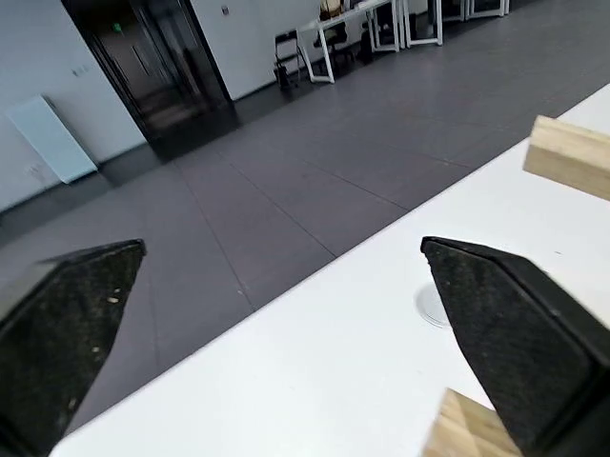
Checking pixel column 78, row 300 against pixel column 302, row 404, the farther from the camera turns out to be pixel column 302, row 404.
Checking pixel column 363, row 248 against pixel column 432, row 313, the farther from the camera turns out to be pixel column 363, row 248.
Checking pixel column 510, row 430 against pixel column 359, row 431, the farther from the camera turns out to be pixel column 359, row 431.
Seen from the camera, pixel column 548, row 297 lies at a depth of 5.6 cm.
Pixel column 432, row 313 and pixel column 302, row 404 sit about 17.4 cm from each other.
